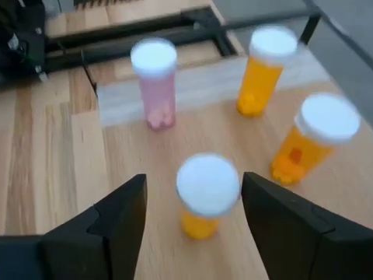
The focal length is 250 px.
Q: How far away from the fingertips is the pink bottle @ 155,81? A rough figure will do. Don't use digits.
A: Three inches
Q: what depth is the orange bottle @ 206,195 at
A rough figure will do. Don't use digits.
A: Four inches
